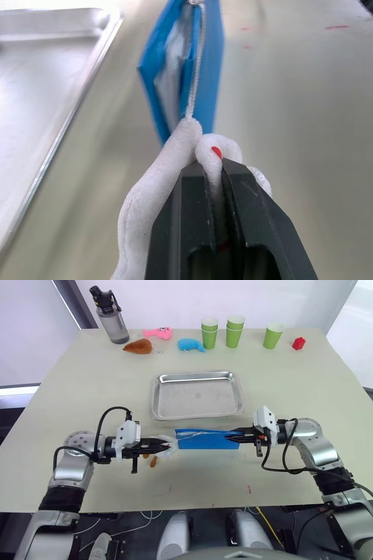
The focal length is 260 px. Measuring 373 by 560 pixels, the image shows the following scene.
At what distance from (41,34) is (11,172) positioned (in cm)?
19.5

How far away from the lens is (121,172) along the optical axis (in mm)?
174

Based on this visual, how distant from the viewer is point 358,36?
235 mm

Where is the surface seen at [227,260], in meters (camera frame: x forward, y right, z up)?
(0.066, 0.011, -0.031)

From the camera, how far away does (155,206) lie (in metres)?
0.084

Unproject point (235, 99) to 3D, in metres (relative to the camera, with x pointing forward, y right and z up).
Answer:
(0.206, 0.039, 0.032)

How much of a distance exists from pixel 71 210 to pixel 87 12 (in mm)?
217

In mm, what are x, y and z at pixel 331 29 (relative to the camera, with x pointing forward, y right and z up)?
(249, 142, 108)

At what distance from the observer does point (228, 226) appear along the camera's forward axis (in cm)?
7.0

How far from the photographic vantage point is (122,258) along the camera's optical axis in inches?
3.19

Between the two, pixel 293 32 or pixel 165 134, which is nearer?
pixel 165 134

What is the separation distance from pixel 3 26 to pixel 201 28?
0.284m

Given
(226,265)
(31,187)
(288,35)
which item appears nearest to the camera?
(226,265)

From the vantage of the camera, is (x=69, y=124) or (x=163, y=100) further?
(x=69, y=124)

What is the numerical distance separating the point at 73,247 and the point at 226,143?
0.107 metres

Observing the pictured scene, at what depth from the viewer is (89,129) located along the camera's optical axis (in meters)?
0.202

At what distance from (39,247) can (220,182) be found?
12.1 centimetres

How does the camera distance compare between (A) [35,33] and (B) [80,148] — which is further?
(A) [35,33]

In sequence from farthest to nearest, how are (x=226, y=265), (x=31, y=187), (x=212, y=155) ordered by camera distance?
(x=31, y=187) → (x=212, y=155) → (x=226, y=265)

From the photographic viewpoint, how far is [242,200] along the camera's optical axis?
0.220 feet

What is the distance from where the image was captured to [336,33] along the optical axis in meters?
0.243

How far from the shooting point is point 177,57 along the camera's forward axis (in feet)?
0.365

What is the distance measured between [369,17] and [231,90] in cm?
16.7
